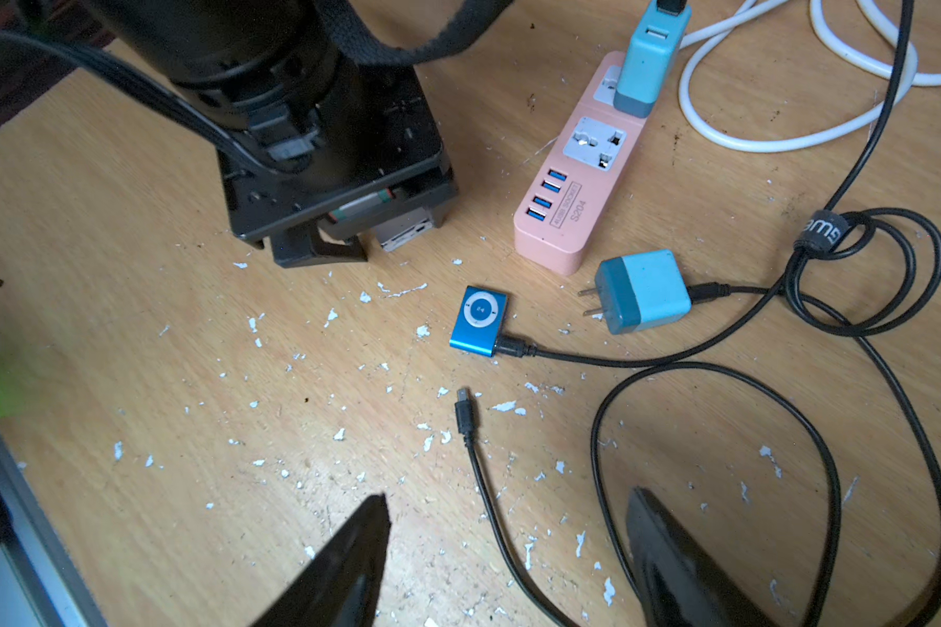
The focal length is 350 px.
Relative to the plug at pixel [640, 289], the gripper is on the left.
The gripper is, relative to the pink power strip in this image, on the left.
